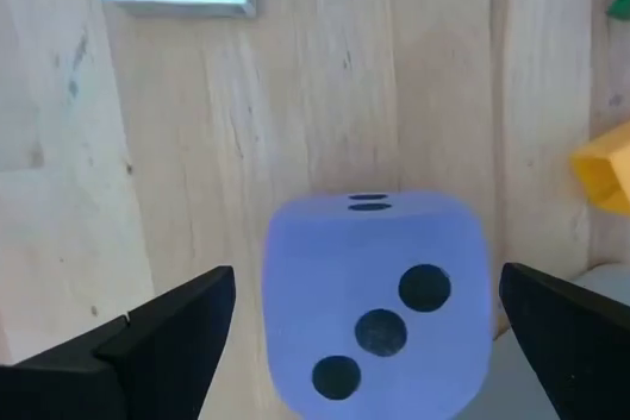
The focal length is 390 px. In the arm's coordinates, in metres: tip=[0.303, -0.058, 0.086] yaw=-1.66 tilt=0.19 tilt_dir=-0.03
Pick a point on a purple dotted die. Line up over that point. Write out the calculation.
Purple dotted die: pixel (376, 303)
Spot straight below the gripper: (361, 261)
Error right in the image ≈ 0.005 m
Error up in the image ≈ -0.014 m
Image right, in the arm's axes = (cos(yaw), sin(yaw)) = (cos(-1.66), sin(-1.66)) = (-0.089, -0.996)
Image up, in the arm's axes = (-sin(yaw), cos(yaw)) = (0.996, -0.089)
Move = error right × image right + error up × image up = 0.005 × (-0.089, -0.996) + (-0.014) × (0.996, -0.089) = (-0.014, -0.004) m
Target = tip + move = (0.303, -0.058) + (-0.014, -0.004) = (0.289, -0.062) m
Length of the move = √((-0.014)² + (-0.004)²) = 0.015 m
Lined up before the move (within 0.02 m)? 0.015 < 0.02, so yes
